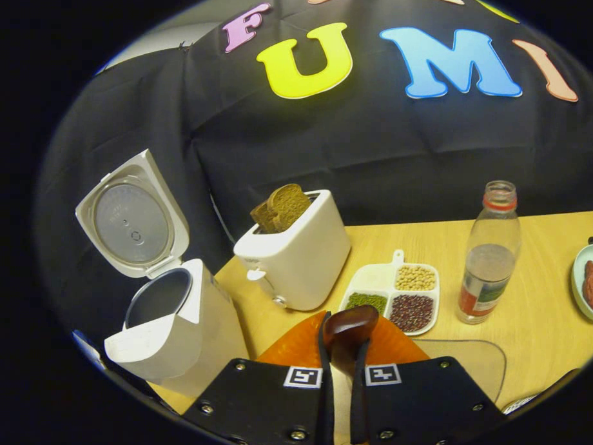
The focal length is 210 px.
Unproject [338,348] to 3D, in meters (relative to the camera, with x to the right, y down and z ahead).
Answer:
(0.018, 0.074, 0.088)

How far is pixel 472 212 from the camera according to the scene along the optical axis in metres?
0.42

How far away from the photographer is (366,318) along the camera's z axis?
90 millimetres

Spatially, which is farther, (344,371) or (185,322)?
(185,322)

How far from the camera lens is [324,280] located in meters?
0.36

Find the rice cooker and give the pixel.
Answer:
[176, 322]

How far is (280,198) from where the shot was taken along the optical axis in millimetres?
351

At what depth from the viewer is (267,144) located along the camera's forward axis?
650mm

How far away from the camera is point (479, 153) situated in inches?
13.42

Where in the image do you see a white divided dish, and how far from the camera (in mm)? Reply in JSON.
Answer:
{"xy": [392, 296], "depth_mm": 297}

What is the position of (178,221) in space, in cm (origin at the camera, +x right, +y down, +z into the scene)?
(-22.0, -0.2, 33.8)

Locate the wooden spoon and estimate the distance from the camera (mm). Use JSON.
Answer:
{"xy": [350, 328], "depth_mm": 87}

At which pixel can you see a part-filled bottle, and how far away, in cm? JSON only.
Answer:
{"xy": [485, 260], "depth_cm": 13.2}

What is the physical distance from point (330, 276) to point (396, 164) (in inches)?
14.62

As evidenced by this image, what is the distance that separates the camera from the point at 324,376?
63 mm

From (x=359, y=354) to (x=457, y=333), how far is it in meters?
0.24

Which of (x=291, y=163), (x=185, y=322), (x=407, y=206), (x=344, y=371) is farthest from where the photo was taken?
(x=291, y=163)

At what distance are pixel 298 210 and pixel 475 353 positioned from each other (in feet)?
1.26

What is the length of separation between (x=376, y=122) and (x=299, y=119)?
0.23m

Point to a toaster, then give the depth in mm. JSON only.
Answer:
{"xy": [296, 258], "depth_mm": 312}

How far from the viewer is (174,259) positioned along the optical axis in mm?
364
